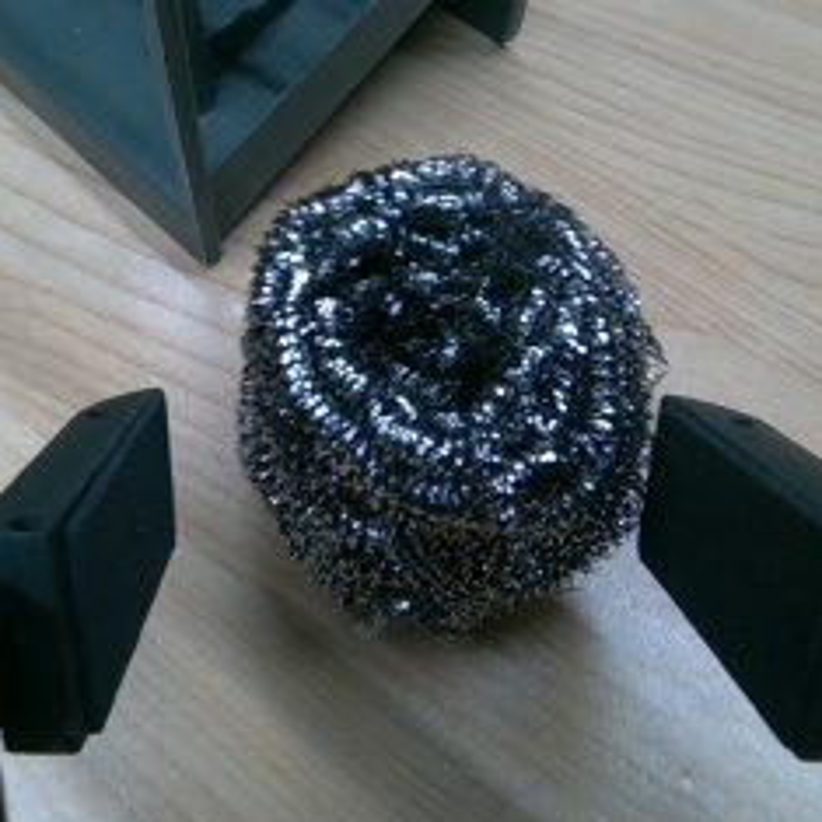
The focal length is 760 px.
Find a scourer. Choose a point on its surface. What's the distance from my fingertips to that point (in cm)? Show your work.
Where the fingertips would meet: at (405, 463), depth: about 11.2 cm
Scourer: at (452, 351), depth: about 7.7 cm
Ahead = object depth - fingertip depth = 7.7 - 11.2 = -3.5 cm
Right of the fingertips: about 0.2 cm
Down from the fingertips: about -1.3 cm
Distance = sqrt(ahead^2 + right^2 + down^2) = sqrt((-3.5)^2 + 0.2^2 + (-1.3)^2) = 3.7 cm
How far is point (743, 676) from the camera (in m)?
0.08
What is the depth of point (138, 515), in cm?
8.5
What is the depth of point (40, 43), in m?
0.15
